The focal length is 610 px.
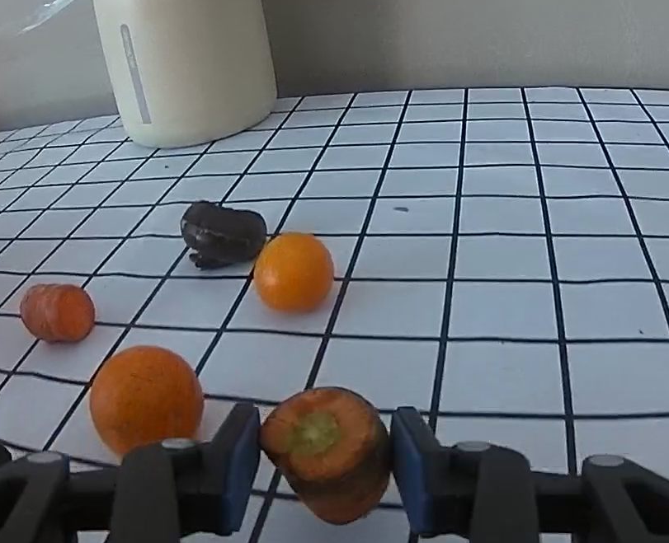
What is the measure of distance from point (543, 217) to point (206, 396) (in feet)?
0.625

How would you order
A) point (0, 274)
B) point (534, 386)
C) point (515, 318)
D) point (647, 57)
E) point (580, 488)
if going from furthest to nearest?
point (647, 57)
point (0, 274)
point (515, 318)
point (534, 386)
point (580, 488)

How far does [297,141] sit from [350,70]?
0.461 ft

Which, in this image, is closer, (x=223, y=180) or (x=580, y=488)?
(x=580, y=488)

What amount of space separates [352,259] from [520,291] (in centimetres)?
8.3

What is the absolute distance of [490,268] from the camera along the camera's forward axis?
27.6cm

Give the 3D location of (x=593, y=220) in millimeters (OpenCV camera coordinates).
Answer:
(134, -26, 298)

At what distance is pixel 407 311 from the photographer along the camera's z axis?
0.257 meters

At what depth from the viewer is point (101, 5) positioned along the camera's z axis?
0.419 meters

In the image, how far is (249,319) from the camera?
26.8cm

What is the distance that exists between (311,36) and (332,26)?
0.072 feet

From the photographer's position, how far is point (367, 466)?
12.3cm

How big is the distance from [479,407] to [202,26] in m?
0.343

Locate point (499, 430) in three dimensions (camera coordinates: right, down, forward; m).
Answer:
(0.055, 0.053, 0.196)

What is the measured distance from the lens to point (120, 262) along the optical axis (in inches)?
12.86

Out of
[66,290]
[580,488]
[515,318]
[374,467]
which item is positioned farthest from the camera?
[66,290]

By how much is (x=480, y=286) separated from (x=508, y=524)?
7.88 inches

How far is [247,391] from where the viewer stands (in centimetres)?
22.9

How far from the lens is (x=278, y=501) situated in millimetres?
184

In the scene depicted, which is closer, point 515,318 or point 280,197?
point 515,318

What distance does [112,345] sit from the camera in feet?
0.866

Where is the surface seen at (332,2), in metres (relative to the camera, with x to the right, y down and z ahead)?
(-0.002, -0.238, 0.510)

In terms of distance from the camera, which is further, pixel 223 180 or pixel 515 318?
pixel 223 180
